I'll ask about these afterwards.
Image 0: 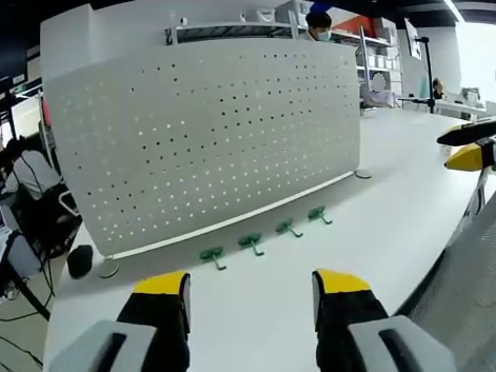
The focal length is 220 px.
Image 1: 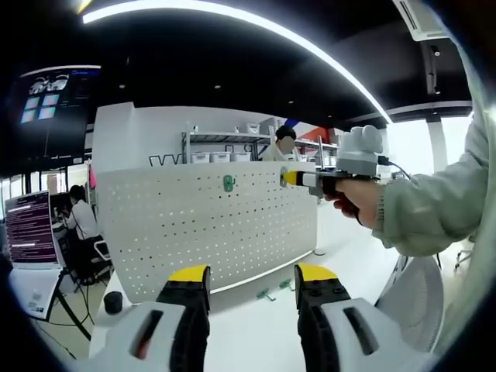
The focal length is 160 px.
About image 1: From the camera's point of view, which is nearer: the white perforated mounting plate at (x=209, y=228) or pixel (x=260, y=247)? white perforated mounting plate at (x=209, y=228)
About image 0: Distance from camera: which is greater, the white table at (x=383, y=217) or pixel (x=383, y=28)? pixel (x=383, y=28)
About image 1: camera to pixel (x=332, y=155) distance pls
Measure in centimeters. 432.9
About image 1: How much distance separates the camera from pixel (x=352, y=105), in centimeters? 322.1
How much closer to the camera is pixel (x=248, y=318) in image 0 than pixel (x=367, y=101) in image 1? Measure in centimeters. 268.1
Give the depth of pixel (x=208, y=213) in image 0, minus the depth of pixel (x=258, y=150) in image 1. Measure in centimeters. -297.1
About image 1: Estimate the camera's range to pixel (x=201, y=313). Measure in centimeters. 6.2
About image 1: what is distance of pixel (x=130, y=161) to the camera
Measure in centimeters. 207.2
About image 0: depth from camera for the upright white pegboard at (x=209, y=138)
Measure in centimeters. 39.7
